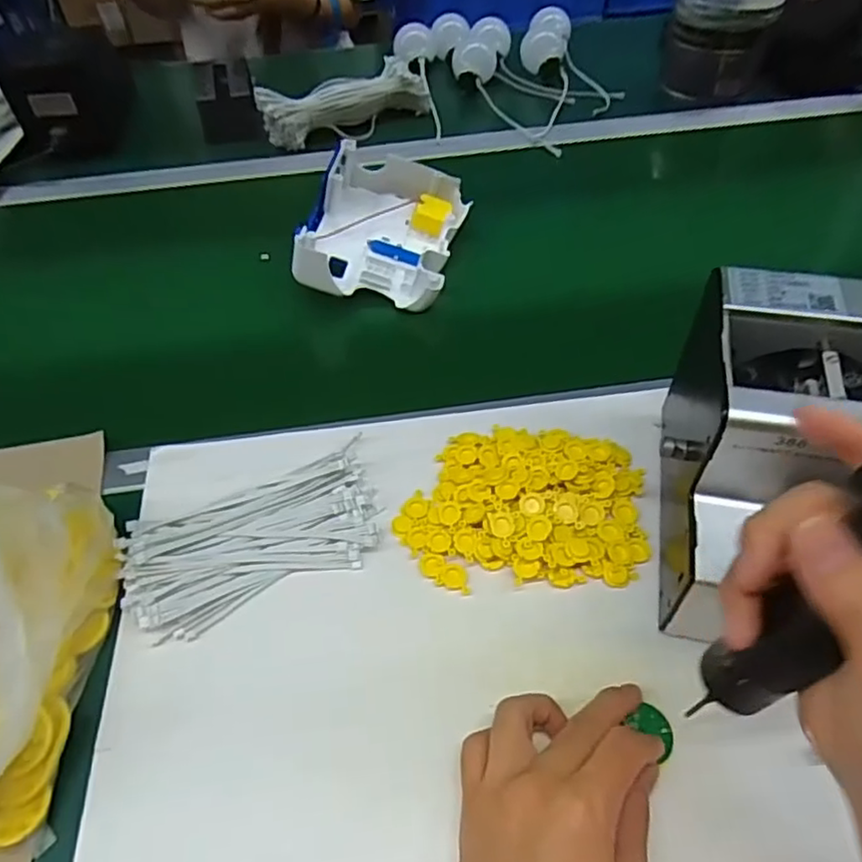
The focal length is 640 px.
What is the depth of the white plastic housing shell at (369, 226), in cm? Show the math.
Edge pixels: (294, 234), (444, 285)
Real size: about 15.5 cm
Apparent size = sqrt((444 - 294)^2 + (285 - 234)^2) = 158 px
Depth = focal length * real size / apparent size = 640 * 15.5 / 158 = 62.8 cm
